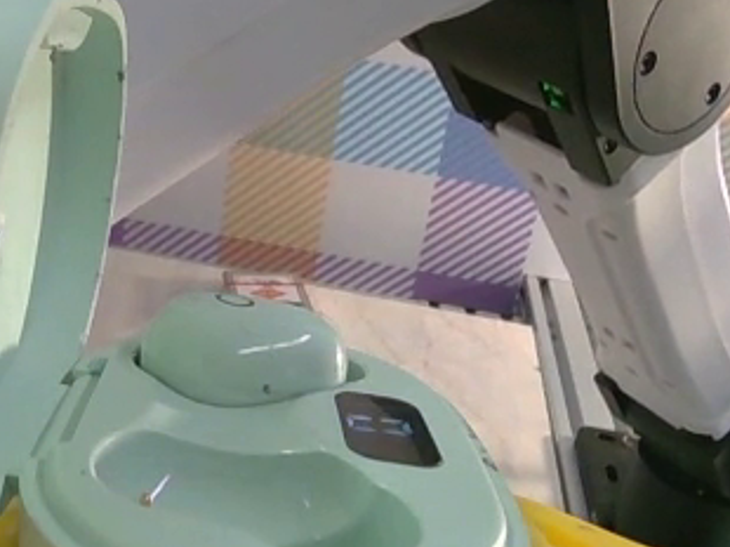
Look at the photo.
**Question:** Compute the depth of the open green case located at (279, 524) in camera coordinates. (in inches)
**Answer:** 2.9

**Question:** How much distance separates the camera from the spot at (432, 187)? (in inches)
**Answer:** 30.8

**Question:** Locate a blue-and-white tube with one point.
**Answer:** no blue-and-white tube in this image

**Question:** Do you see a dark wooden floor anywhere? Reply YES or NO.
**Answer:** NO

